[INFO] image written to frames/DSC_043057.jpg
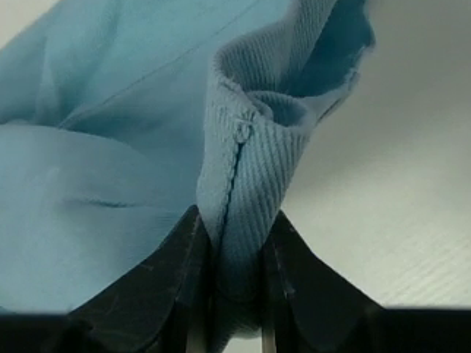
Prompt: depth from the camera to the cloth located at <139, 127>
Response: around 12.5 in

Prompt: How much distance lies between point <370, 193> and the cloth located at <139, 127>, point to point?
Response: around 5.3 in

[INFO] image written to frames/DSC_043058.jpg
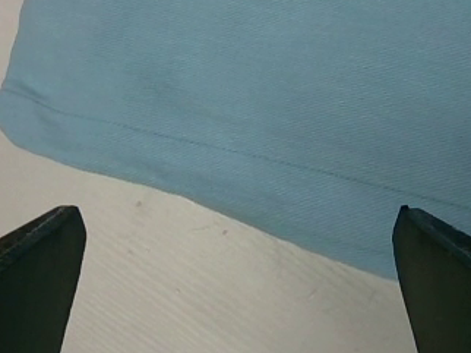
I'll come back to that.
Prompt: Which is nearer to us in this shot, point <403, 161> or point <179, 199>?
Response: point <403, 161>

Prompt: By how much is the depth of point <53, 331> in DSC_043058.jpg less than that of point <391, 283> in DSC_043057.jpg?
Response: 8.1 in

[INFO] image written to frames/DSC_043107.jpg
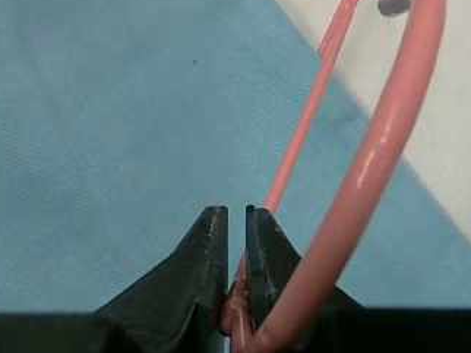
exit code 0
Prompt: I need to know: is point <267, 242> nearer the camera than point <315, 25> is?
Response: yes

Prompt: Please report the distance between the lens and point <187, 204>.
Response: around 10.3 in

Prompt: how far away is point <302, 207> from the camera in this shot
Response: around 10.7 in

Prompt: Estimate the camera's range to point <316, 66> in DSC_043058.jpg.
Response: around 10.2 in

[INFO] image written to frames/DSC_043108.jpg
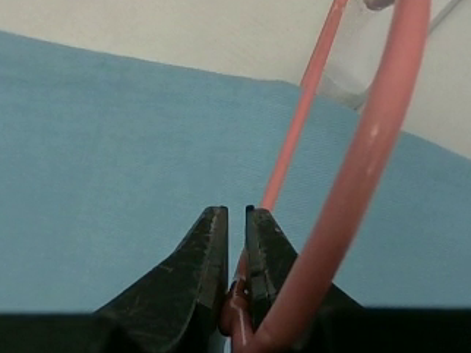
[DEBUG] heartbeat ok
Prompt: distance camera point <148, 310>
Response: around 3.2 in

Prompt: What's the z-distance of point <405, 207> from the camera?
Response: around 13.2 in

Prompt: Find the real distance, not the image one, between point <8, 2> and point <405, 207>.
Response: around 11.0 in

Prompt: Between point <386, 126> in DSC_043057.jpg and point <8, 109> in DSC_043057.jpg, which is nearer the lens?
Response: point <386, 126> in DSC_043057.jpg

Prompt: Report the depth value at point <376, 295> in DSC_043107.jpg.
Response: around 10.3 in

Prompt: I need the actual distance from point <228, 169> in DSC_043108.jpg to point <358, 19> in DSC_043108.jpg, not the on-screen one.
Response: around 5.0 in

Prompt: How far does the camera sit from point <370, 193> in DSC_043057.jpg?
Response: around 12.9 in

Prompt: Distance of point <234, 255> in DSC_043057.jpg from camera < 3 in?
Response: no

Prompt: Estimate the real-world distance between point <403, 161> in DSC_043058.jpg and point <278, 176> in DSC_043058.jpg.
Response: around 2.3 in

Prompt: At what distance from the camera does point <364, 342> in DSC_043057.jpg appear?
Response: around 1.4 in

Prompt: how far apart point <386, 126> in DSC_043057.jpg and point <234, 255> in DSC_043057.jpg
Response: around 8.5 in

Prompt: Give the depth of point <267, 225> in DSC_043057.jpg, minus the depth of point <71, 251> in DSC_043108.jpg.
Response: -8.2 in

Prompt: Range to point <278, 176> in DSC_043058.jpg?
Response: around 10.8 in

